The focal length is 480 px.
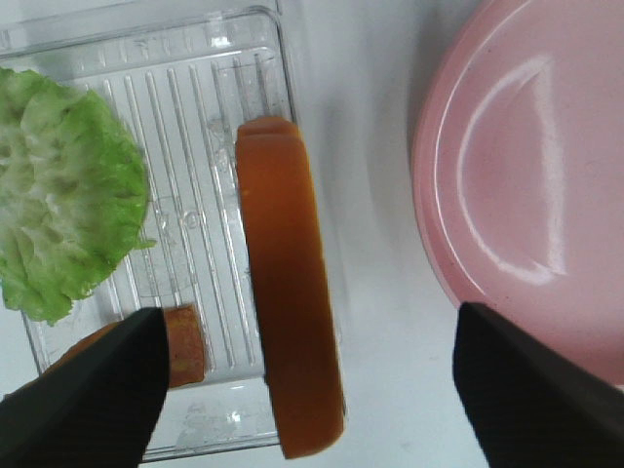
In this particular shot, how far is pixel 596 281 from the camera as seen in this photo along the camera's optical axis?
0.819 feet

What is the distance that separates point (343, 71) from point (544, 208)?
12.3 centimetres

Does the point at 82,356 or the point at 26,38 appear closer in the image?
the point at 82,356

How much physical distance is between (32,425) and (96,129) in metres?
0.193

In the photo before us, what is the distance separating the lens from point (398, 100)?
243 mm

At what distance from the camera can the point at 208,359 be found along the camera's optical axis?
26.5 cm

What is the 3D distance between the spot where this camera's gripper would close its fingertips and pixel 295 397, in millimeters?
15

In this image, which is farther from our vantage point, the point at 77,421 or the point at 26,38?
the point at 26,38

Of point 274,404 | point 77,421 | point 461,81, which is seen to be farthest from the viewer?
point 461,81

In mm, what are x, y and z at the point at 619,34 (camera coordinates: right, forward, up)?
(147, 231, 85)

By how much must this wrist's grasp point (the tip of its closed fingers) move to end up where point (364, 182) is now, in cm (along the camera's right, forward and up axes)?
(2.8, 12.9, 4.7)

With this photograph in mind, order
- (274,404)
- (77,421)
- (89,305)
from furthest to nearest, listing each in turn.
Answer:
(89,305), (274,404), (77,421)

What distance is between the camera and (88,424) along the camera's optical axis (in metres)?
0.080

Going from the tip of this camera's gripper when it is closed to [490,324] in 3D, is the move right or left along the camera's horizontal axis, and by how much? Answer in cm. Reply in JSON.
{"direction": "right", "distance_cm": 3.9}

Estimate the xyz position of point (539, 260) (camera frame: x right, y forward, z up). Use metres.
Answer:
(0.118, 0.249, -0.025)

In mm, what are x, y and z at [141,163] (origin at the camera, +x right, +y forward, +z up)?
(-87, 248, 25)

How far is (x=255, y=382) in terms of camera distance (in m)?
0.268

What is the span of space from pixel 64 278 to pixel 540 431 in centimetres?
21.2

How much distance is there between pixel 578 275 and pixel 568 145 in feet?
0.219

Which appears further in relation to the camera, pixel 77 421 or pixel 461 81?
pixel 461 81

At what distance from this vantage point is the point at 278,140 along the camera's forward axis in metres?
0.125

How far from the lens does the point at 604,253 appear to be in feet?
0.814

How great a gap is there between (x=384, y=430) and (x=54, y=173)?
22.0 centimetres

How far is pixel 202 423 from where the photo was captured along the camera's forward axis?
0.237 m

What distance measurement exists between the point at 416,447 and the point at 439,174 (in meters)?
0.155

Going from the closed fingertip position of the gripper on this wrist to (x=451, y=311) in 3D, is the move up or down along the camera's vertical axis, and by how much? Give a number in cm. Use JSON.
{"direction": "down", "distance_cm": 2.2}

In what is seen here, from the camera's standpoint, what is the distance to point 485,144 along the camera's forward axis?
0.240 m
